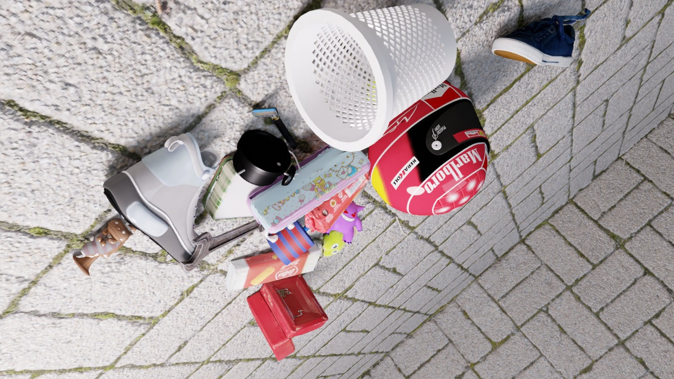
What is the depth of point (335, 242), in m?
1.204
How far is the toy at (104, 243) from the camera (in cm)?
74.5
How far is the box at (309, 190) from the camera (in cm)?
84.0
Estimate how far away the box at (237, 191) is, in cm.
87.2
